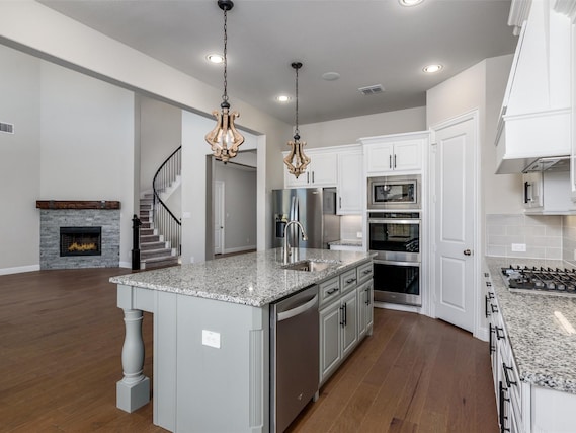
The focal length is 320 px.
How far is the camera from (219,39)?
3.16 m

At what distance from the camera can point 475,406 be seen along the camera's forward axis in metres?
2.30

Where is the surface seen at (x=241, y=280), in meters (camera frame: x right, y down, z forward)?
(-0.31, 0.42, 2.14)

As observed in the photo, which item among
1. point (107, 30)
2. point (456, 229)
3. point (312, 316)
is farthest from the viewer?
point (456, 229)

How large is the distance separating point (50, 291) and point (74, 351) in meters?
3.01

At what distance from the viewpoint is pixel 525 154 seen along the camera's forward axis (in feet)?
5.65

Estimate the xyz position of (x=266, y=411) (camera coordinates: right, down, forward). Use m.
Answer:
(-0.12, 1.08, 1.80)

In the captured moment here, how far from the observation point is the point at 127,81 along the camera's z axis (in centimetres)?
325

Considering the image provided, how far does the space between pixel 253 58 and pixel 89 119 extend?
6.33m

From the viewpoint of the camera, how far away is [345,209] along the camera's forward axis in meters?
5.06

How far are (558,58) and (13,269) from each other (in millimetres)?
9272

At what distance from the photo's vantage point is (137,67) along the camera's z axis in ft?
11.0

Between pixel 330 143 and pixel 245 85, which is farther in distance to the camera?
pixel 330 143

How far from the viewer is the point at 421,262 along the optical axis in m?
4.28

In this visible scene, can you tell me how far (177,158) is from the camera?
991 cm

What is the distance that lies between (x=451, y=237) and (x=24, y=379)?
444cm

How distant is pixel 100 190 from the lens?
809 centimetres

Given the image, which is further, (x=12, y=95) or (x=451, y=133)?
(x=12, y=95)

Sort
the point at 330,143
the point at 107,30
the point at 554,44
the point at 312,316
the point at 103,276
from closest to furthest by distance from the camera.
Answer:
the point at 554,44 → the point at 312,316 → the point at 107,30 → the point at 330,143 → the point at 103,276

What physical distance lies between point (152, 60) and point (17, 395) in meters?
3.24

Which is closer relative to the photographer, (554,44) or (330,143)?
(554,44)

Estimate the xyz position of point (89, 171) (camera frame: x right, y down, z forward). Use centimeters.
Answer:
(-486, -109, 800)

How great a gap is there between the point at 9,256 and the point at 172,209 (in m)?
3.87
